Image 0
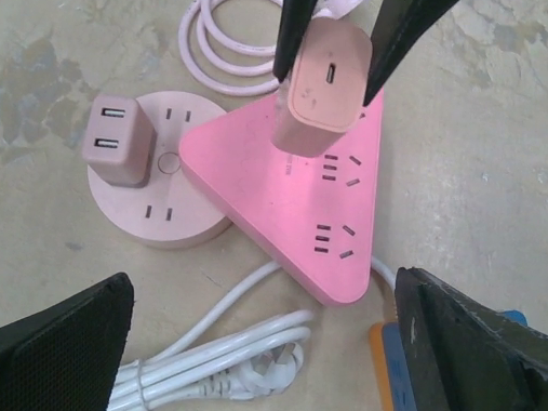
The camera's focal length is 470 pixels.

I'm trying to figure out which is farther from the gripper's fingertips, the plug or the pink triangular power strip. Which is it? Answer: plug
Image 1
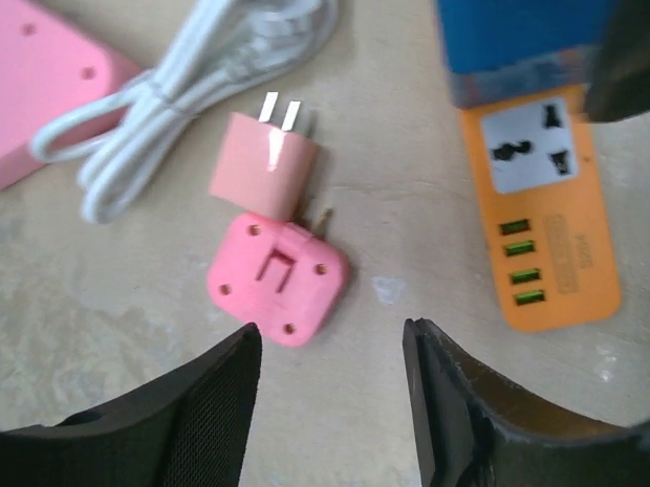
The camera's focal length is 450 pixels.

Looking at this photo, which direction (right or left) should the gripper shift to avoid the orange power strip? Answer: left
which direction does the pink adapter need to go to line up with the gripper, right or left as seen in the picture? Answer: right
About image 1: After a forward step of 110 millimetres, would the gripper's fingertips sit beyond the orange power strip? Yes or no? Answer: yes
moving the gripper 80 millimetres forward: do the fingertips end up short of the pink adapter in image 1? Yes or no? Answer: yes
